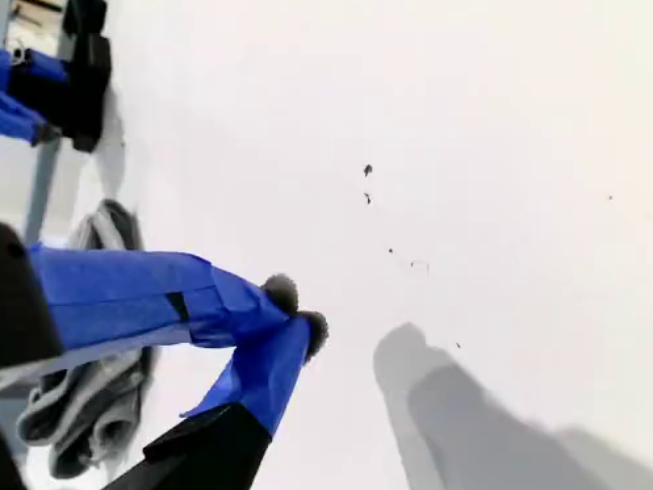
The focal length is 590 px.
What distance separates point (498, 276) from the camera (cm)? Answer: 12.6 centimetres
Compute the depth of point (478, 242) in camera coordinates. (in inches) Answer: 5.2 inches
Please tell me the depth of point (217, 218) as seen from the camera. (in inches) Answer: 11.3 inches
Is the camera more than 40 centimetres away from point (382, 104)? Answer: No
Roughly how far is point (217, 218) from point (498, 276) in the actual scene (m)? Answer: 0.185 metres
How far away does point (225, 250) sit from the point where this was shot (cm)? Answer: 27.2 centimetres
